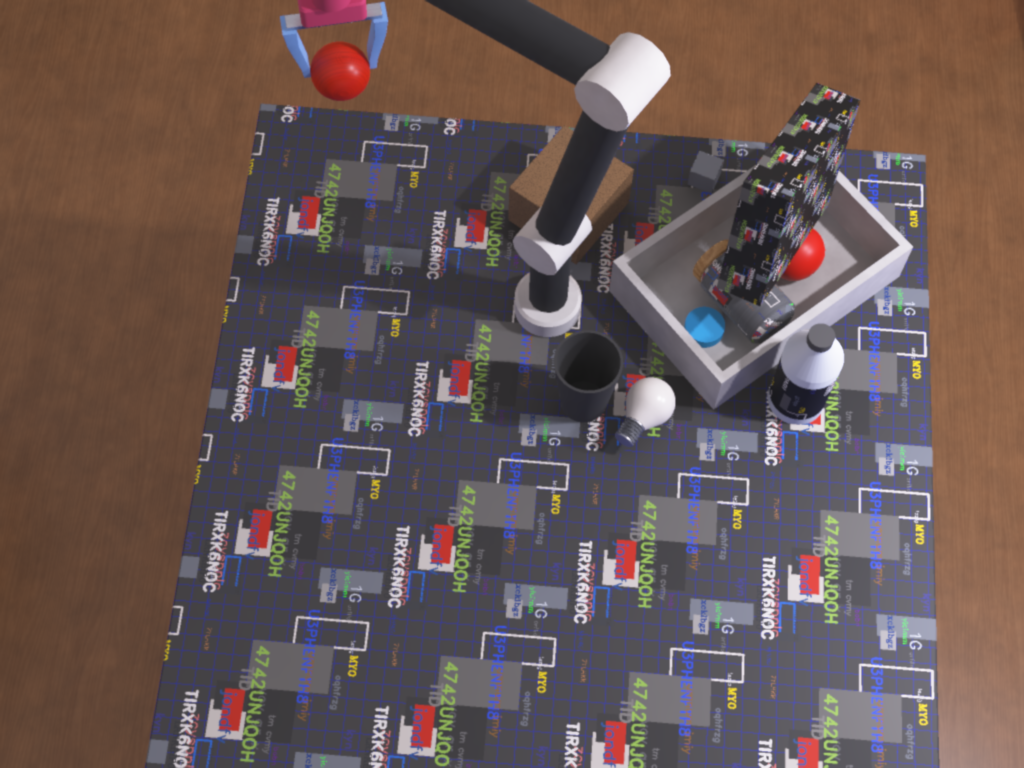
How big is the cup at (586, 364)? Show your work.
Real size ~ 10.5 cm
Endpoints: (565, 413), (601, 333)
Size in pixels = sqrt((601 - 565)**2 + (413 - 333)**2) = 88 px
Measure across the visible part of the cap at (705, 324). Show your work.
Real size ~ 5.0 cm
Endpoints: (692, 310), (719, 340)
Size in pixels = sqrt((719 - 692)**2 + (340 - 310)**2) = 40 px
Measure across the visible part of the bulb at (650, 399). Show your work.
Real size ~ 6.9 cm
Endpoints: (640, 434), (657, 378)
Size in pixels = sqrt((657 - 640)**2 + (434 - 378)**2) = 59 px
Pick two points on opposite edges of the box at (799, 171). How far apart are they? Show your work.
Real size ~ 26.8 cm
Endpoints: (721, 289), (850, 96)
Size in pixels = sqrt((850 - 721)**2 + (289 - 96)**2) = 232 px
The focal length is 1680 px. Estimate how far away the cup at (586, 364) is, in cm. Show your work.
Depth = focal length * real size / size in pixels = 1680 * 10.5 / 88 = 200.5 cm
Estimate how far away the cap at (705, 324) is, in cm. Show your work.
Depth = focal length * real size / size in pixels = 1680 * 5.0 / 40 = 210.0 cm
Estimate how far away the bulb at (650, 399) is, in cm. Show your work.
Depth = focal length * real size / size in pixels = 1680 * 6.9 / 59 = 196.5 cm
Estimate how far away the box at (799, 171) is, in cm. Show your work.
Depth = focal length * real size / size in pixels = 1680 * 26.8 / 232 = 194.1 cm
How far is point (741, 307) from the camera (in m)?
1.99
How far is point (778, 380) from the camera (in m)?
1.94
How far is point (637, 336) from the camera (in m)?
2.04
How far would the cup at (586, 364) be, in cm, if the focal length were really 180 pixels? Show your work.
Depth = focal length * real size / size in pixels = 180 * 10.5 / 88 = 21.5 cm
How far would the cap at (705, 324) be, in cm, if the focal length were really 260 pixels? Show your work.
Depth = focal length * real size / size in pixels = 260 * 5.0 / 40 = 32.5 cm
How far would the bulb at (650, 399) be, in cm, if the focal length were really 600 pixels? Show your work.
Depth = focal length * real size / size in pixels = 600 * 6.9 / 59 = 70.2 cm
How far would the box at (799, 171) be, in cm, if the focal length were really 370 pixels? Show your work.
Depth = focal length * real size / size in pixels = 370 * 26.8 / 232 = 42.7 cm
